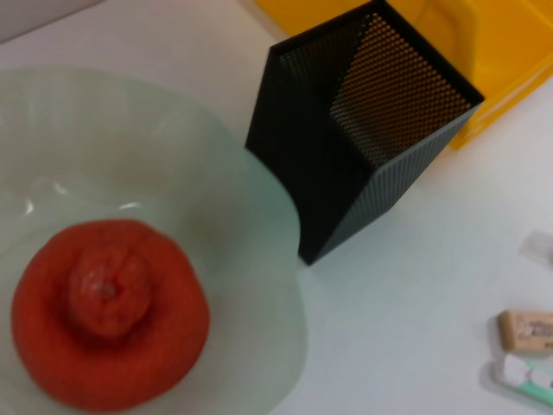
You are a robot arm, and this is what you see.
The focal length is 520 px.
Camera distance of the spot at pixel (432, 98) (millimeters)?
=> 259 mm
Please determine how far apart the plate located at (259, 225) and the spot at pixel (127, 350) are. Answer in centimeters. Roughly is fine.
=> 8 cm
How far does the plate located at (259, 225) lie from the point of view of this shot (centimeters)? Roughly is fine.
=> 26 cm
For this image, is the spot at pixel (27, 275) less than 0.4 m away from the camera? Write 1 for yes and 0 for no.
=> 1
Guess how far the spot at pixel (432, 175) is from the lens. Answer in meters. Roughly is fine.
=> 0.35 m
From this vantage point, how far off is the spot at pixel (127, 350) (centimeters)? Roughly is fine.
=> 22 cm
